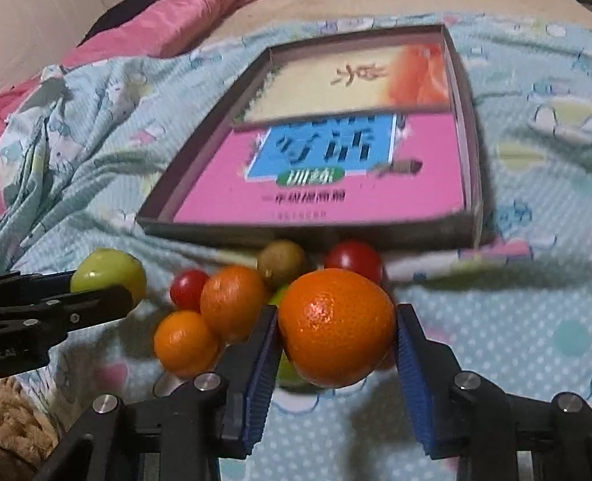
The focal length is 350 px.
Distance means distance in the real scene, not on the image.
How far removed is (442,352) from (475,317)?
0.083 metres

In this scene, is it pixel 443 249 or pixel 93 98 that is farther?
pixel 93 98

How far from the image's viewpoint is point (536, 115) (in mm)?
205

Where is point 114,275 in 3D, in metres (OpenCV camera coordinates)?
(-0.102, 0.020, 0.178)

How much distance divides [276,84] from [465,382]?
351mm

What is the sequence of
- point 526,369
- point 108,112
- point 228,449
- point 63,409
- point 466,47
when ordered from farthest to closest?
point 108,112, point 466,47, point 63,409, point 526,369, point 228,449

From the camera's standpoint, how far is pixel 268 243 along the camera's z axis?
199 millimetres

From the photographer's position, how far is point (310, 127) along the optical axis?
290 millimetres

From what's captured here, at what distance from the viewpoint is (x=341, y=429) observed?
0.149 meters

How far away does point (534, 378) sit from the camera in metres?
0.123

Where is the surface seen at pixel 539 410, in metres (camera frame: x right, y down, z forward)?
(0.055, 0.041, 0.060)

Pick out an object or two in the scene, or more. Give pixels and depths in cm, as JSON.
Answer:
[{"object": "orange", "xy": [338, 327], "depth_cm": 9.9}]

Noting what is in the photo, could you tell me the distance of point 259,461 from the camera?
0.487ft

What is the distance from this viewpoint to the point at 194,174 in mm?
291

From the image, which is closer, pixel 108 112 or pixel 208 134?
pixel 208 134

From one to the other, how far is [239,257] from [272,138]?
0.134 metres

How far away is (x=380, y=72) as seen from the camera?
0.304m

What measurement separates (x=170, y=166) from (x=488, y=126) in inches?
9.82
